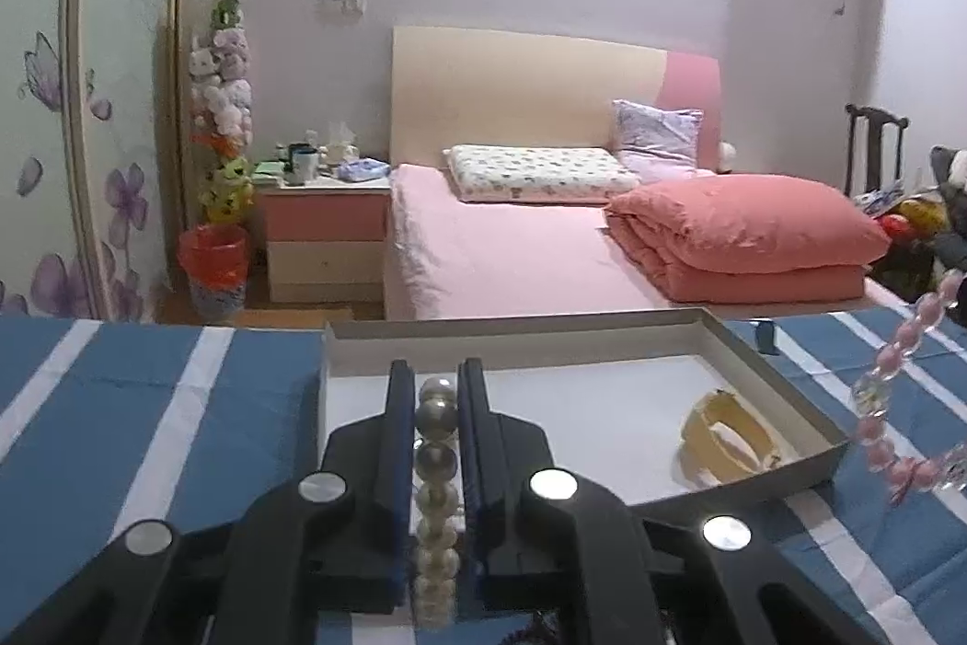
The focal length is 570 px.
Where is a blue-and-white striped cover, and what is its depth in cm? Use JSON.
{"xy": [16, 443], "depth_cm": 27.9}
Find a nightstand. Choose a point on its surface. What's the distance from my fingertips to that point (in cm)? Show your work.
Where the fingertips would meet: at (435, 386), depth ≈ 13.1 cm
Nightstand: at (328, 226), depth ≈ 197.2 cm
Ahead = object depth - fingertip depth = 197.2 - 13.1 = 184.1 cm
Right of the fingertips ≈ -38.2 cm
Down from the fingertips ≈ -7.9 cm
Total distance = sqrt(ahead^2 + right^2 + down^2) = sqrt(184.1^2 + (-38.2)^2 + (-7.9)^2) = 188.2 cm
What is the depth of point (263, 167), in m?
2.06
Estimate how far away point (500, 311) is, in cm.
117.9
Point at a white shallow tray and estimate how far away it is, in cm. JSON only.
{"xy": [614, 385], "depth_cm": 40.3}
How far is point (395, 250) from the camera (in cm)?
172.9
